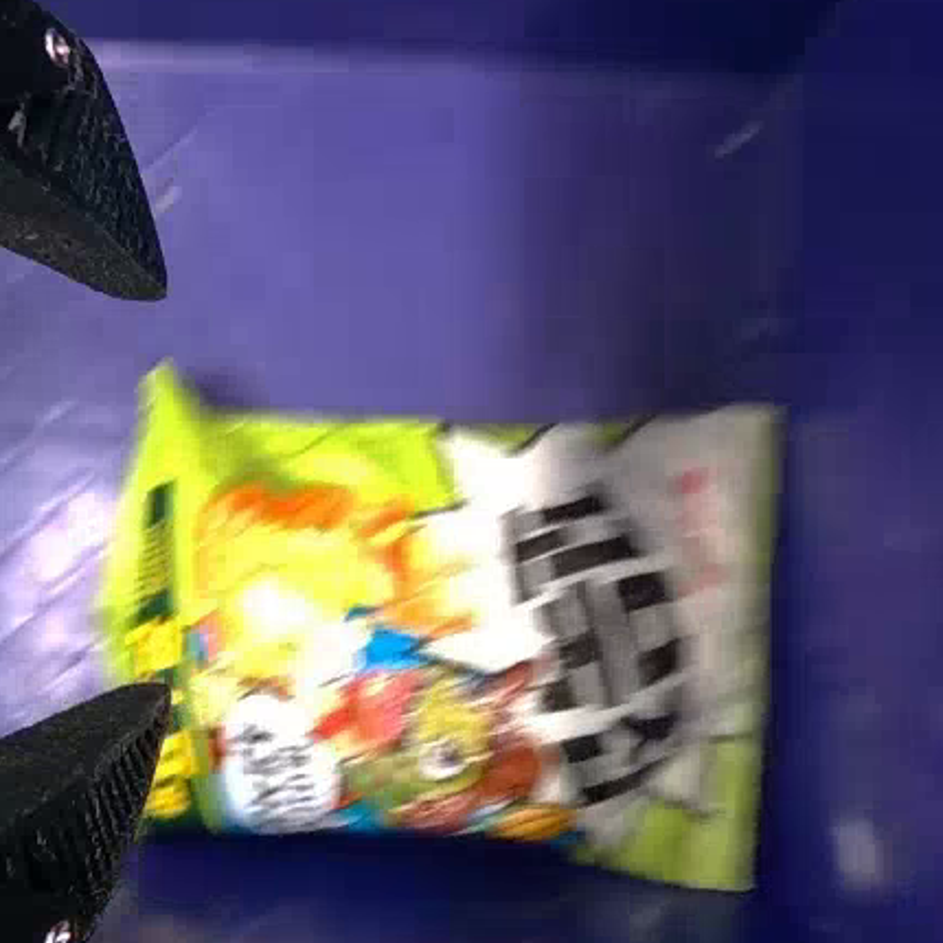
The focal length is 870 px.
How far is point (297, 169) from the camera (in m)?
0.340
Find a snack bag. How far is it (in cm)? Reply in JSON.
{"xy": [466, 648], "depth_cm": 28.4}
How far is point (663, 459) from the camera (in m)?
0.311
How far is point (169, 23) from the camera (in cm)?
33.1
